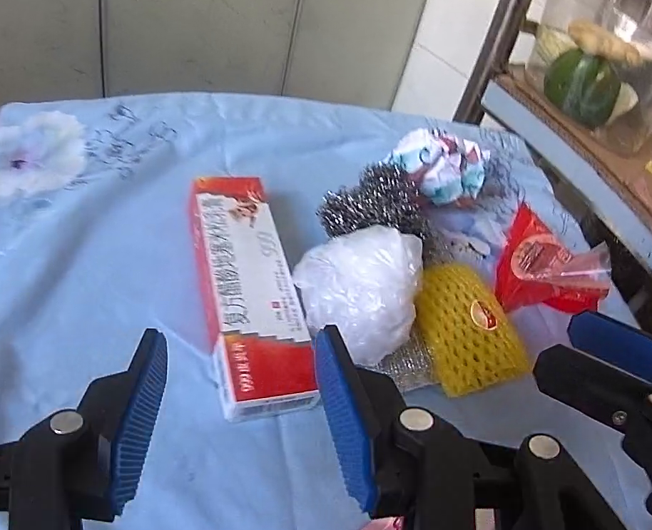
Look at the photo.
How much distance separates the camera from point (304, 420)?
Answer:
I'd estimate 20 cm.
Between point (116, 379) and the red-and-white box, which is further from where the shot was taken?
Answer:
The red-and-white box.
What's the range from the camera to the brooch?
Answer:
I can't find the brooch in this picture.
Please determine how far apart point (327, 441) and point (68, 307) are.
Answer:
That's roughly 14 cm.
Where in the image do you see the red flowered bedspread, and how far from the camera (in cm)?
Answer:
I can't tell, because I don't see any red flowered bedspread.
